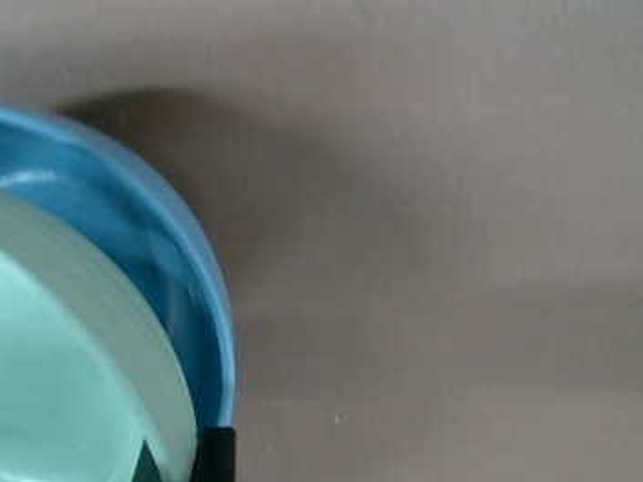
Prompt: Does this frame include the blue bowl?
Response: yes

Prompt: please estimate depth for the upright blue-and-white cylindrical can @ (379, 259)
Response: I can't find the upright blue-and-white cylindrical can in this picture.

Prompt: Point (317, 145) is less than 0.09 m from camera, true?
Response: no

Prompt: Estimate the camera's range to point (339, 343).
Response: From the viewpoint of this photo, point (339, 343) is 0.229 m away.

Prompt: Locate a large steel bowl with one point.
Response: I'd need a view that shows the large steel bowl, and this one doesn't.

